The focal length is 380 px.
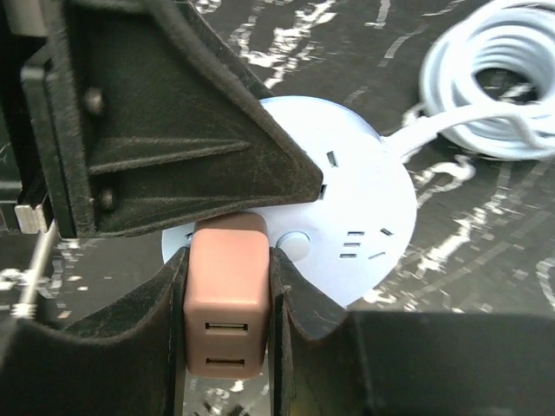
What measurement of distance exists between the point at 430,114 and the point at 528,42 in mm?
74

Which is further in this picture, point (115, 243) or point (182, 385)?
point (115, 243)

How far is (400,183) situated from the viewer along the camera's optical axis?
145mm

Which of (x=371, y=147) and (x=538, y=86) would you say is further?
(x=538, y=86)

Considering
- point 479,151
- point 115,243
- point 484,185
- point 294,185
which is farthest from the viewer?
point 115,243

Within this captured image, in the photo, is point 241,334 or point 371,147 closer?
point 241,334

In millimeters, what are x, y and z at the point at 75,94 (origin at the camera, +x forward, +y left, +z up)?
(81, 45, 25)

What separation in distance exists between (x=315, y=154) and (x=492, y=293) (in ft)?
0.613

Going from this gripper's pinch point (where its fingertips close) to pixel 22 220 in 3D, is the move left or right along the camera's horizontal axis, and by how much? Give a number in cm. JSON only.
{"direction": "left", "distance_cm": 4.8}

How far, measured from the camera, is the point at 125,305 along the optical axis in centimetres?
8.5

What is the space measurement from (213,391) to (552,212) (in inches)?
10.21

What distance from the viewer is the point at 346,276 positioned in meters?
0.161

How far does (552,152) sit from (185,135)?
0.819ft

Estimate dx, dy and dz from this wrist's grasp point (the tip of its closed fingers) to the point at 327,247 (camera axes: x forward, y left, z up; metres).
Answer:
(0.004, -0.038, 0.003)

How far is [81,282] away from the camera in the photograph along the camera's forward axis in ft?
0.944

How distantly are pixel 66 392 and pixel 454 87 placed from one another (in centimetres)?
27.6

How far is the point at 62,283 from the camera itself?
289mm

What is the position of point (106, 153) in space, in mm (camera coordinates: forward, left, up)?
(99, 46, 15)

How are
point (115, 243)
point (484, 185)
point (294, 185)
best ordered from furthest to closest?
point (115, 243)
point (484, 185)
point (294, 185)

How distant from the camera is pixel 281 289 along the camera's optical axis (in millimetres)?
102

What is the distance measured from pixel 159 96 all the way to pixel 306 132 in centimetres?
5.4

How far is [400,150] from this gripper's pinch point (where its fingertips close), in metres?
0.078

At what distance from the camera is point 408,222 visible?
6.01 inches

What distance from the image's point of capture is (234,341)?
0.114 m

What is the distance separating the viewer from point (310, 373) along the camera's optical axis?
6.1cm

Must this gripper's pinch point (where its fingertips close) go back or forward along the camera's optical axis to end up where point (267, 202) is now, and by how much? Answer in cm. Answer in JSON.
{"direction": "back", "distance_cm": 1.8}

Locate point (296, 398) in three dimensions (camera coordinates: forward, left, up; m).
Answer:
(0.079, -0.004, -0.040)
